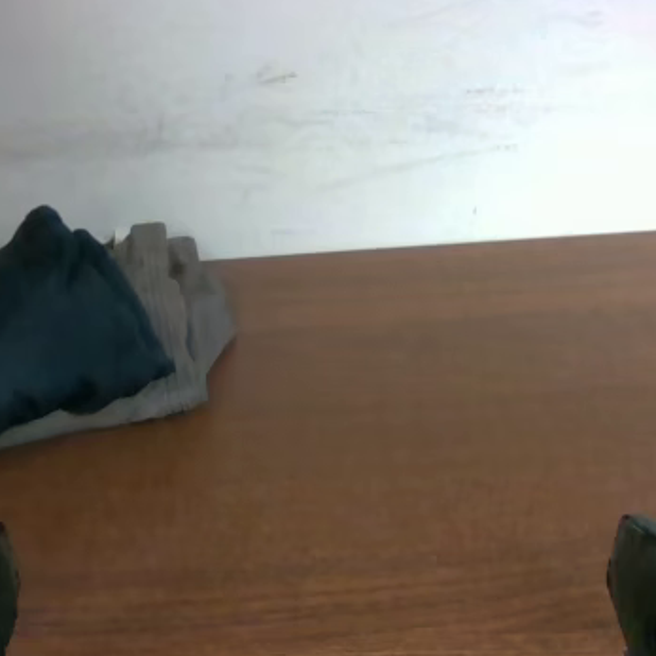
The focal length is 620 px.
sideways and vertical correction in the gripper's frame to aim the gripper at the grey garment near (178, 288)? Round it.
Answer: 5 inches left and 5 inches down
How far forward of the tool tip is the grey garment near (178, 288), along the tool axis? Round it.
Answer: 16 inches
